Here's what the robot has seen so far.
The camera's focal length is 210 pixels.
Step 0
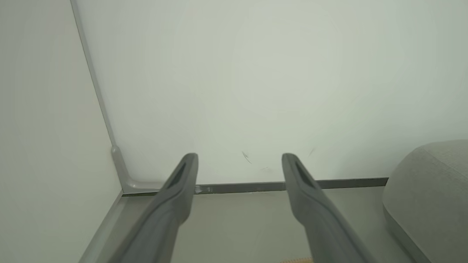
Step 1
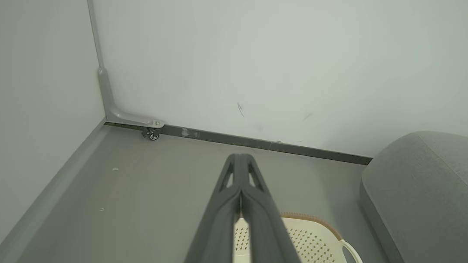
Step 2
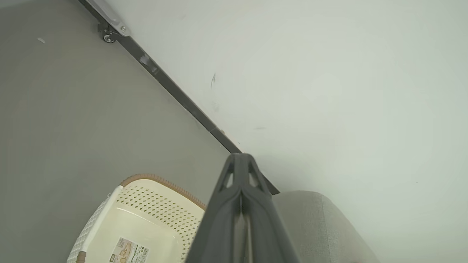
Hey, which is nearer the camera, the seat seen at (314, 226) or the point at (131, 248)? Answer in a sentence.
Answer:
The point at (131, 248) is closer.
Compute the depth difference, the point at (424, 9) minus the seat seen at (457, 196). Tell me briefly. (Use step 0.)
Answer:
7.0 inches farther.
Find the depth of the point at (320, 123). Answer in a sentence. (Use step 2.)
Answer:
The camera is 32.0 inches from the point at (320, 123).
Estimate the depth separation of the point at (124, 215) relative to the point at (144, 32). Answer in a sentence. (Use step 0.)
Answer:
The point at (124, 215) sits 6.5 inches further back.
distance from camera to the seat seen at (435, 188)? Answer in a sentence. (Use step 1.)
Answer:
It's 18.2 inches away.
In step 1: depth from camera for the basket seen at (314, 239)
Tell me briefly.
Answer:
20.2 inches or so.
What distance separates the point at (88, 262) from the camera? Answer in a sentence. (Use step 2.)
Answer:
Its depth is about 17.4 inches.
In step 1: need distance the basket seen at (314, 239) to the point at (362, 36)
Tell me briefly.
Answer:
Looks like 24.6 inches.
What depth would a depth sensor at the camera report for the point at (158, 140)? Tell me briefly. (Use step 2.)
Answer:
27.8 inches from the camera.
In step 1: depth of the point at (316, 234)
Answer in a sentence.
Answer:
It's roughly 20.0 inches from the lens.
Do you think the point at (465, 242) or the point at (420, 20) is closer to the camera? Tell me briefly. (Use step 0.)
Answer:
Should be the point at (465, 242).
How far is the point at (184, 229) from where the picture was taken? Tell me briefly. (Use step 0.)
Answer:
Around 29.7 inches.
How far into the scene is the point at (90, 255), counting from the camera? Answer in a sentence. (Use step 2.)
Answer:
The point at (90, 255) sits about 17.8 inches away.
